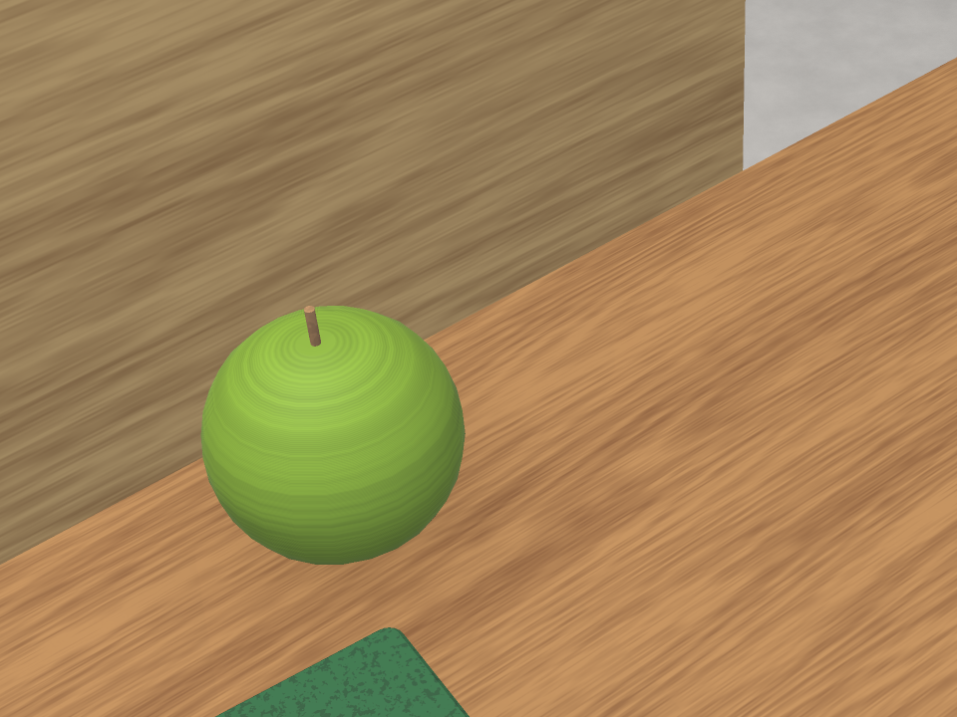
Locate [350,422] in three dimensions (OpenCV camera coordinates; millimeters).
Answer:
(-29, 15, 392)

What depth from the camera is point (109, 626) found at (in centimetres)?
42.0

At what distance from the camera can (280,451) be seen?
1.285ft

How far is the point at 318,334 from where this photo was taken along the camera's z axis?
15.76 inches

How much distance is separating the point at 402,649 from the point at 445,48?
52.9 centimetres

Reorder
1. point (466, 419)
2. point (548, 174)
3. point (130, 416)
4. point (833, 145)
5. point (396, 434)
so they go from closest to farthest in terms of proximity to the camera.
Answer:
point (396, 434)
point (466, 419)
point (833, 145)
point (130, 416)
point (548, 174)

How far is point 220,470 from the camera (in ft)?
1.325

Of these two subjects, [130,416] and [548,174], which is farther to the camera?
[548,174]

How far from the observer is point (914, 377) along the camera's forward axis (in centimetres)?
46.2

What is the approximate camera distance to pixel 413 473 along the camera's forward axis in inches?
15.71

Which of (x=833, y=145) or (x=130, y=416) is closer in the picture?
(x=833, y=145)

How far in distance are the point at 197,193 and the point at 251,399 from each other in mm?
414

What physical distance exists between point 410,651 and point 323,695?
20 mm

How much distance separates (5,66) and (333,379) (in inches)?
14.53

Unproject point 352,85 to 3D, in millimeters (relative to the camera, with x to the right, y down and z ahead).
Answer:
(-59, -129, 817)

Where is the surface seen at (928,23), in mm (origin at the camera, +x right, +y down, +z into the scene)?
(472, -352, 1820)

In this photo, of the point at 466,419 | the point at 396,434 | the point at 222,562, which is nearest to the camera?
the point at 396,434

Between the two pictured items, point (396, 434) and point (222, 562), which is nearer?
point (396, 434)

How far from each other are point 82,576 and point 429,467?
0.098 metres

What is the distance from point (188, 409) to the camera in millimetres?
858

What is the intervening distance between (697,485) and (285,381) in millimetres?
112

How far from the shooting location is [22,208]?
743mm

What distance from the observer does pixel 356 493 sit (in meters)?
0.394
